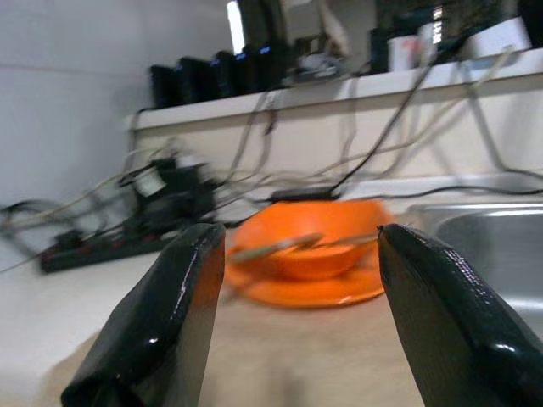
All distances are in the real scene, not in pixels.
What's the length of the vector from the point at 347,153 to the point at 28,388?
The distance is about 59.3cm.
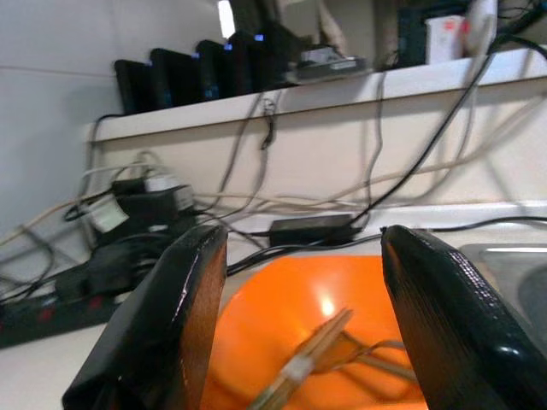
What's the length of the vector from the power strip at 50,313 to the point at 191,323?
The distance is about 42.7cm.
